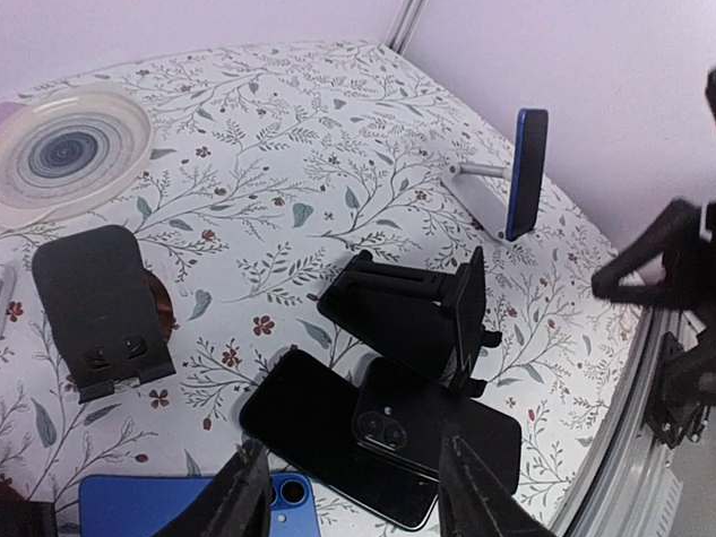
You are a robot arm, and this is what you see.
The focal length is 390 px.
Determine whether the spot at [189, 351] or the spot at [374, 301] is closer to the camera.
(A) the spot at [374, 301]
(B) the spot at [189, 351]
-> B
Which is farther out, the spot at [569, 214] or the spot at [235, 163]?
(A) the spot at [235, 163]
(B) the spot at [569, 214]
-> B
For the spot at [537, 514] and the spot at [641, 224], which is farther from the camera?
(A) the spot at [537, 514]
(B) the spot at [641, 224]
-> B
Find the real distance, not the image one, between the spot at [189, 351] and the spot at [242, 330].
(A) 9 centimeters
(B) 4 centimeters
(C) 2 centimeters
-> B
Is it more than 10 centimeters from the camera to the spot at [242, 330]?
(A) No
(B) Yes
-> B
Tell me how far it is between the spot at [235, 163] and the spot at [374, 301].
(A) 20 centimeters
(B) 12 centimeters
(C) 33 centimeters
-> A
If you measured straight from the spot at [537, 514] to the spot at [641, 224] with a ruler, what would you get?
(A) 52 centimeters
(B) 32 centimeters
-> A
